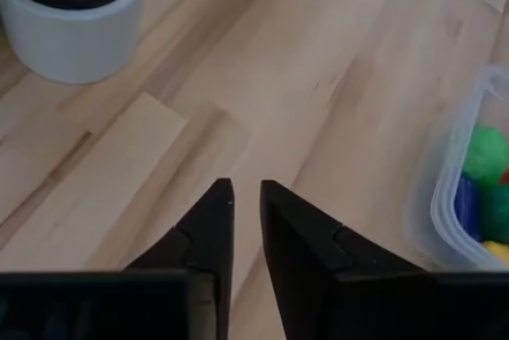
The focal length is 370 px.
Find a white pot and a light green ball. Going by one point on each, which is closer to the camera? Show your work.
White pot: at (74, 45), depth ≈ 23.0 cm
Light green ball: at (488, 160), depth ≈ 29.3 cm
Compare the depths: 23.0 < 29.3
Closer to the camera: white pot
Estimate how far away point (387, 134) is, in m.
0.331
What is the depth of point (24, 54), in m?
0.252
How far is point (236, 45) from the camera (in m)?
0.326
